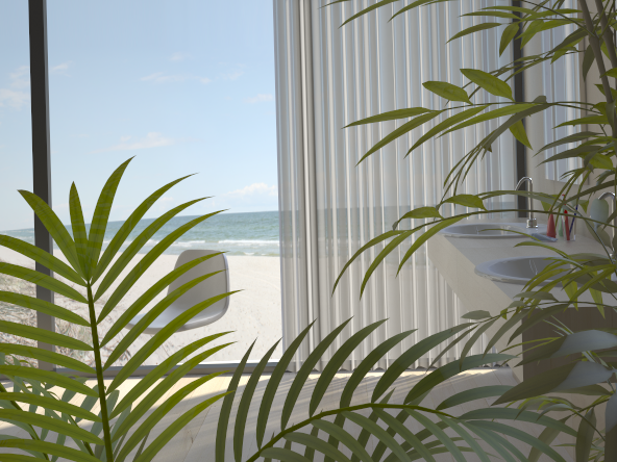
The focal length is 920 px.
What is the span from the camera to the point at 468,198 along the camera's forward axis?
90 centimetres

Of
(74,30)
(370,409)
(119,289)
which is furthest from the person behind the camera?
(74,30)

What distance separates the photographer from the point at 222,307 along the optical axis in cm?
435

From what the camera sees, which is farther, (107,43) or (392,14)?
(107,43)

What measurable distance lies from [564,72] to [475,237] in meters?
0.77

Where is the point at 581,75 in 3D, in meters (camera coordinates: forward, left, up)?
(3.44, -1.04, 0.59)

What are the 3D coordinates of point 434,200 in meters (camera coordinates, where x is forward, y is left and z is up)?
(4.58, -0.63, 0.15)

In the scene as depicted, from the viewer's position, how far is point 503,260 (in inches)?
113

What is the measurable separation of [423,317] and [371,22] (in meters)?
1.50

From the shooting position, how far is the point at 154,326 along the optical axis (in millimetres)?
4178

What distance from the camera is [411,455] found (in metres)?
1.05

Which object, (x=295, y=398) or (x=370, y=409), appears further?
(x=370, y=409)

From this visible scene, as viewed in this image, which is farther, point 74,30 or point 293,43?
point 74,30

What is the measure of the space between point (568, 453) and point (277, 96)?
2.18 meters

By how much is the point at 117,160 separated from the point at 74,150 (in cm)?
68

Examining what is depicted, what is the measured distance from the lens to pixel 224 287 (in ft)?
14.3

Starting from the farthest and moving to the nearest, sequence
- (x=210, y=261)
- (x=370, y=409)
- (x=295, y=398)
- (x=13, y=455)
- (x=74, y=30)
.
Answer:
(x=74, y=30) → (x=210, y=261) → (x=370, y=409) → (x=295, y=398) → (x=13, y=455)

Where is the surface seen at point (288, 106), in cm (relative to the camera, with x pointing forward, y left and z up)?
(456, 10, 62)

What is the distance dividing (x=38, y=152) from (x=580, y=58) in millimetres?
2773

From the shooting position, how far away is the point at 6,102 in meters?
14.2

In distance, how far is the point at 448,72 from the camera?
4539mm

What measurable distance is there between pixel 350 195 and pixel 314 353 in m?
3.60

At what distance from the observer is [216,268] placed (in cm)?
443
